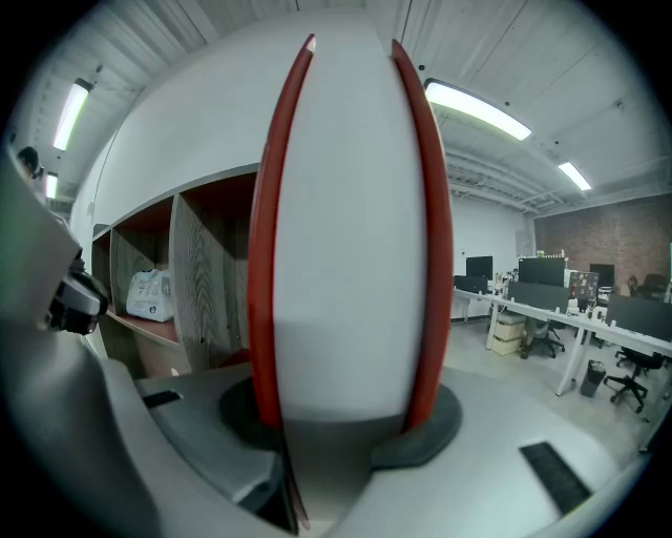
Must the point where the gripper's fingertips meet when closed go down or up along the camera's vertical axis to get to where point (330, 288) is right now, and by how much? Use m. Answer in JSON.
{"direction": "up", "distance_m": 0.047}

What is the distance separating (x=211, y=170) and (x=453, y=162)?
2918mm

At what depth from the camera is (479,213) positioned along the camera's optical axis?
2617 mm

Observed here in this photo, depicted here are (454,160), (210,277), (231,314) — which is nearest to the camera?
(210,277)

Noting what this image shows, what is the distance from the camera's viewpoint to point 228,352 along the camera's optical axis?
0.246 metres

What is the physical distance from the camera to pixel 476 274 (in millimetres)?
2047

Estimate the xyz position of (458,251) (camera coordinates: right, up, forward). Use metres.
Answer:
(2.401, 0.347, 2.706)

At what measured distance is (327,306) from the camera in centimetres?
5.2

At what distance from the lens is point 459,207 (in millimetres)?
2671

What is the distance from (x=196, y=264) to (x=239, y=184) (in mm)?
135

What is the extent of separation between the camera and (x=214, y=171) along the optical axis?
268 millimetres

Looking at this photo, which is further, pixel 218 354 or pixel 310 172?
pixel 218 354

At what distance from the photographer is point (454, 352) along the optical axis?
174.6 cm

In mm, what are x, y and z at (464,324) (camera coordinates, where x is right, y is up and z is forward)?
(2505, -1087, 2548)

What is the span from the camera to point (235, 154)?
266 millimetres

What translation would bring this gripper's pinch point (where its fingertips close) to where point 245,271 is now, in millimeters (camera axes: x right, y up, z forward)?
(-172, 48, 175)

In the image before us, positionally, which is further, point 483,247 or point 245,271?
point 483,247

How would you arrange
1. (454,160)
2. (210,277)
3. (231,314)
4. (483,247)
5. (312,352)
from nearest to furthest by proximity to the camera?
(312,352) → (210,277) → (231,314) → (454,160) → (483,247)

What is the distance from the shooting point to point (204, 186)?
5.86 inches

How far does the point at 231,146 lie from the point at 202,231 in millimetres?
233

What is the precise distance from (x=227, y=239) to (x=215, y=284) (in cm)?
8.7

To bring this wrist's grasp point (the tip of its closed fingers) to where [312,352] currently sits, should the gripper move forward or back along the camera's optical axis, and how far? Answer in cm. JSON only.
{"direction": "back", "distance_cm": 5.5}

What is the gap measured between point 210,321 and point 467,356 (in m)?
2.605

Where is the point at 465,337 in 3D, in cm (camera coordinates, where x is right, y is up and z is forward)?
(209.4, -112.5, 206.0)

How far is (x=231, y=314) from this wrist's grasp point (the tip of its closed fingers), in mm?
260

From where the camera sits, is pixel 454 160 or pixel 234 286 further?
pixel 454 160

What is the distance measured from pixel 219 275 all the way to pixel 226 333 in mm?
109
